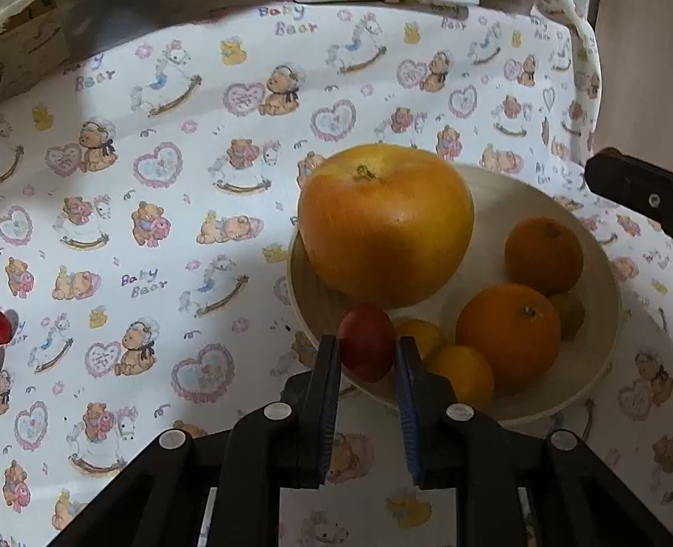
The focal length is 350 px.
Operator: Tell me the distance between the camera and the point at column 121, row 43. Give it in centimetres. Use a full sentence.
Robot: The camera depth at the point at column 121, row 43 is 14.8 cm.
Operator: Is the separation between the point at column 366, row 365 and the camera under 7.7 cm? Answer yes or no.
Robot: no
Operator: Find the depth of the point at column 412, row 229. Give it in centimetres. Use a full sentence.
Robot: The point at column 412, row 229 lies at roughly 13.5 cm from the camera.
Operator: Does the point at column 123, row 218 sit beyond the 40 cm mark from the camera? Answer yes or no.
Robot: no
Operator: The point at column 594, row 327 — depth, in centimetres? Use a full sentence.
Robot: The point at column 594, row 327 lies at roughly 15.1 cm from the camera.
